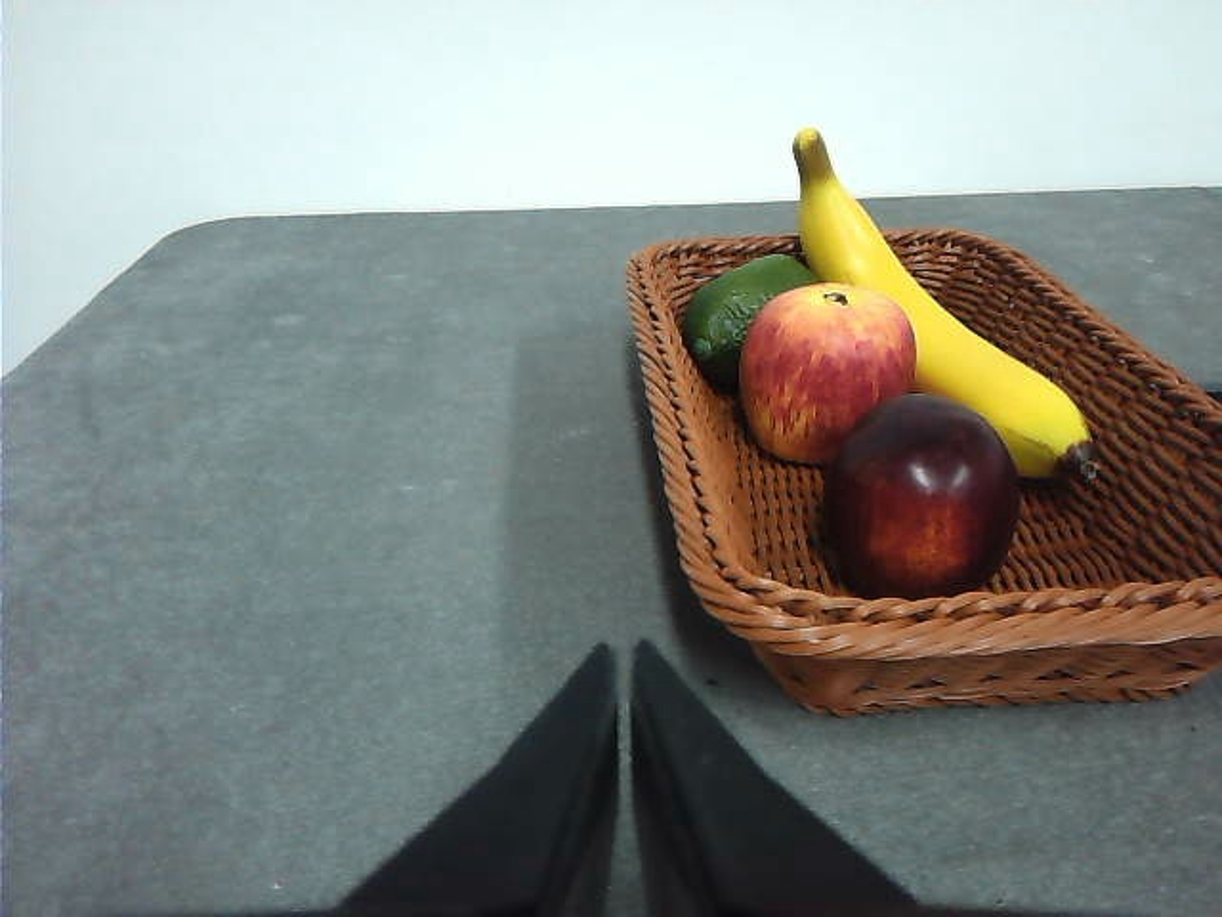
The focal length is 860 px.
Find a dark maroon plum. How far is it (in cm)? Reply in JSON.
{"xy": [921, 493], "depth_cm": 26.5}
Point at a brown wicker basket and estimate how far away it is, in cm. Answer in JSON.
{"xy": [898, 633], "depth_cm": 20.9}
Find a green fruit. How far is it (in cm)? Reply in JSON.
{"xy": [736, 308], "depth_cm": 39.1}
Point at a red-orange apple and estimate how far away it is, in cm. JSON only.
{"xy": [825, 369], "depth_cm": 32.5}
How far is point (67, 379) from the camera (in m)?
0.449
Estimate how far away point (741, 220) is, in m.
0.677
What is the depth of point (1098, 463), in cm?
33.1
